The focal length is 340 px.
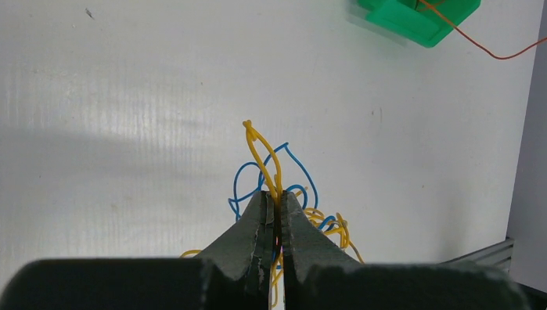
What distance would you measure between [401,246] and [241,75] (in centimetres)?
34.2

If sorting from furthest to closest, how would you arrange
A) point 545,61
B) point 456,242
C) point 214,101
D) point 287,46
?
1. point 545,61
2. point 456,242
3. point 287,46
4. point 214,101

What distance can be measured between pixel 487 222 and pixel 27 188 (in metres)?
0.73

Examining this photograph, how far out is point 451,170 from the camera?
53.3 cm

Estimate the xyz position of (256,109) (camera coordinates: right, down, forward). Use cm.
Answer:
(-1.5, -4.1, 30.8)

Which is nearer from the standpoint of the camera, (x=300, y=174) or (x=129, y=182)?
(x=129, y=182)

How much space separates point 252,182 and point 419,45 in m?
0.30

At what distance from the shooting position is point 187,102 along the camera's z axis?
270mm

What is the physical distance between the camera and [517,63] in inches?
24.75

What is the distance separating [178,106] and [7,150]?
0.11m

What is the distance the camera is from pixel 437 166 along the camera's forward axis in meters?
0.51

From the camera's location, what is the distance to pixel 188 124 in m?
0.27

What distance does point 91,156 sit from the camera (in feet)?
0.78

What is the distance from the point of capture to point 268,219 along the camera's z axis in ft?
0.35

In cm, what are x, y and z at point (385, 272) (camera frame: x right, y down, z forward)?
(1.1, 1.1, 3.2)

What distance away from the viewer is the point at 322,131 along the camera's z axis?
35.8 centimetres

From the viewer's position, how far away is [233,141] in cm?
29.9

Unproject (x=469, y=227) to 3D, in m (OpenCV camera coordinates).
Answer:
(0.355, 0.131, 0.602)

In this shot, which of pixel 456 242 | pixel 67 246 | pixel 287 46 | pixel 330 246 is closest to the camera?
pixel 330 246

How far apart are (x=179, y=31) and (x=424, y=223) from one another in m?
0.43

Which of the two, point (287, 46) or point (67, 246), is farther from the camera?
point (287, 46)

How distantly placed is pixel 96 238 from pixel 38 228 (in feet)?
0.12
